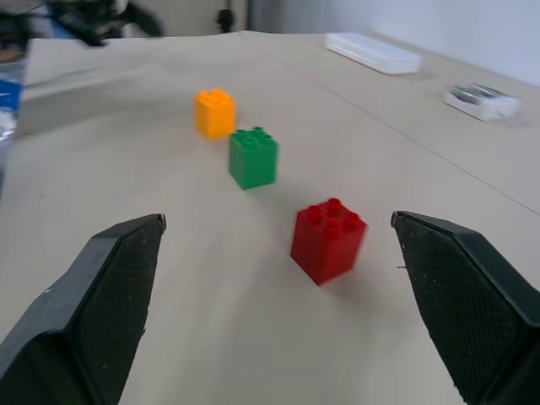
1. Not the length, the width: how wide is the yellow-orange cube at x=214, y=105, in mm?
Edge to edge, the yellow-orange cube at x=214, y=105 spans 40 millimeters.
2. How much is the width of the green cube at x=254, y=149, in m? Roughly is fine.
Measured across, the green cube at x=254, y=149 comes to 0.04 meters.
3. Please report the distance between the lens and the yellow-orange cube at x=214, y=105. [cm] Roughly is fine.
The yellow-orange cube at x=214, y=105 sits 32 centimeters from the camera.
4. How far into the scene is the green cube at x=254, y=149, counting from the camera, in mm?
The depth of the green cube at x=254, y=149 is 256 millimeters.
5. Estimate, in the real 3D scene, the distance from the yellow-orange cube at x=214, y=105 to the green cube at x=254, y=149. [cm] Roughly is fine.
The distance from the yellow-orange cube at x=214, y=105 to the green cube at x=254, y=149 is 9 centimeters.
